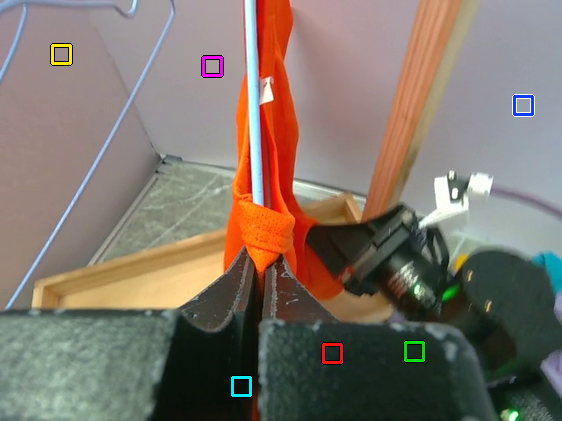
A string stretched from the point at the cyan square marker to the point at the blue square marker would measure 52.3 centimeters.
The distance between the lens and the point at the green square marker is 3.2 centimeters.
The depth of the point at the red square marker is 3.2 centimeters.
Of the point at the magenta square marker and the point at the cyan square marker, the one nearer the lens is the point at the cyan square marker.
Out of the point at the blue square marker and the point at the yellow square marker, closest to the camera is the point at the blue square marker.
